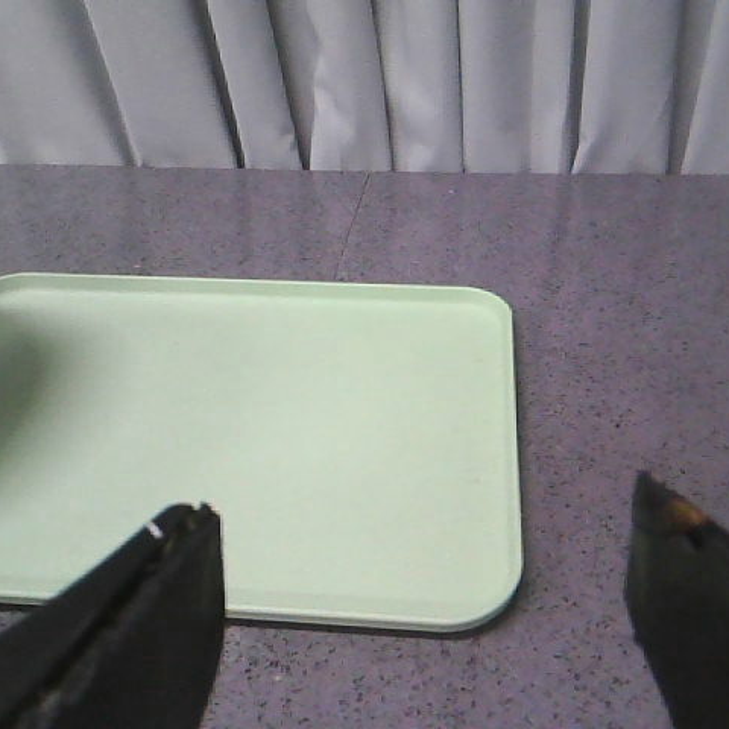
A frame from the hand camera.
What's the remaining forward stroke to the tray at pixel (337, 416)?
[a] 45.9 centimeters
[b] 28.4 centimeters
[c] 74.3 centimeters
b

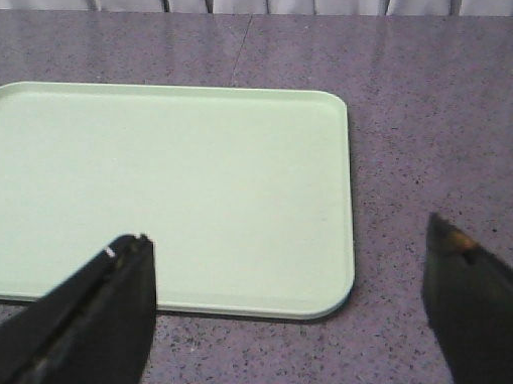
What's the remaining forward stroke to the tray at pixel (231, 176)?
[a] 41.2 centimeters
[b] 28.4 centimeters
b

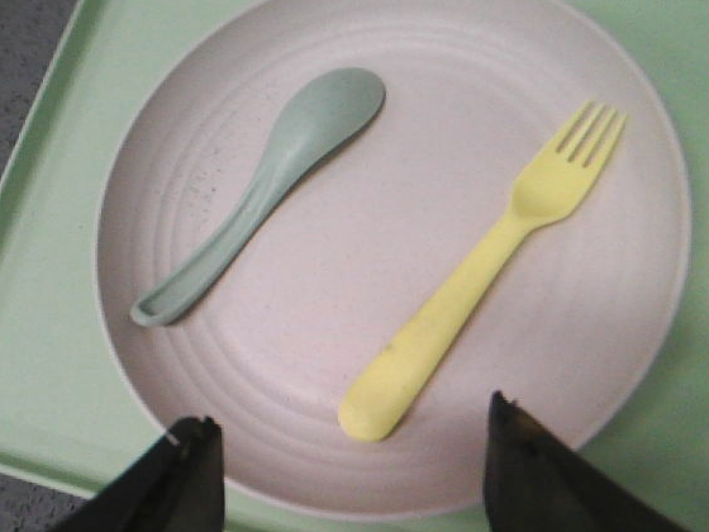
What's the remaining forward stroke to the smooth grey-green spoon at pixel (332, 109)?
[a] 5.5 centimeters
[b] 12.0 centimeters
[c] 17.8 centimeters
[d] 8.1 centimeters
c

